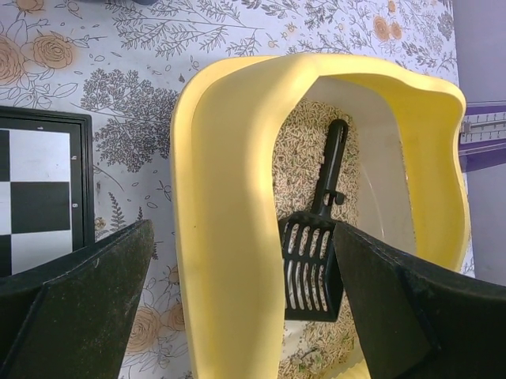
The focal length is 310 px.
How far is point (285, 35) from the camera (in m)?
0.372
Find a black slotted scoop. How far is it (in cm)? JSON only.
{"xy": [313, 284], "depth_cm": 34.6}
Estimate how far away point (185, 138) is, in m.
0.199
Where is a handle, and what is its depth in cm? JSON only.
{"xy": [337, 128], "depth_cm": 35.1}
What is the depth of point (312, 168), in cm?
34.7
